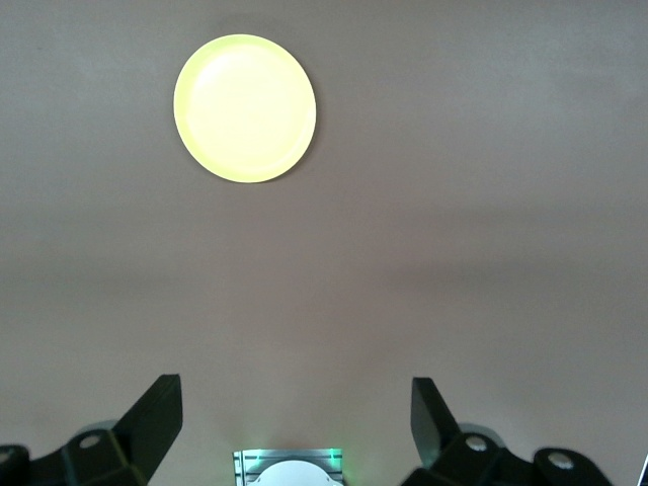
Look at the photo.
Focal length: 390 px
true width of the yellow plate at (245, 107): 7.3 inches.
